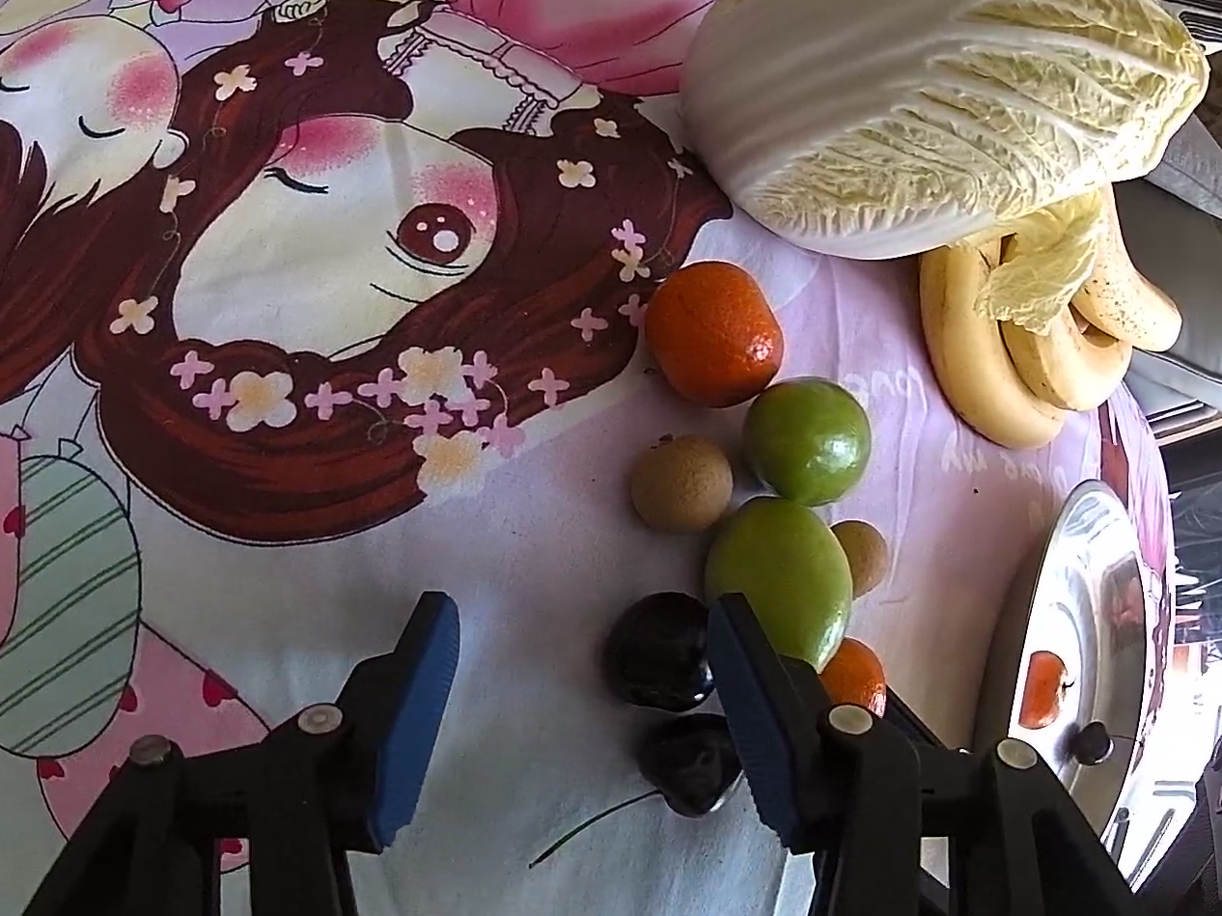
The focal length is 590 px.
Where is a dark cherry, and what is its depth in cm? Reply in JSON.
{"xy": [653, 652], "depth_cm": 13.1}
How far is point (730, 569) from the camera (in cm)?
14.0
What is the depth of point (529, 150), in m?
0.164
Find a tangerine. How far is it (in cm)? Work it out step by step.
Position in the image: (712, 330)
Edges: (679, 270), (748, 397)
Size in pixels = √((748 − 679)² + (397 − 270)²) = 145 px
Real size ≈ 3.8 cm
Depth = focal length × real size ÷ size in pixels = 590 × 3.8 ÷ 145 = 15.5 cm
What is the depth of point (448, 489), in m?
0.136
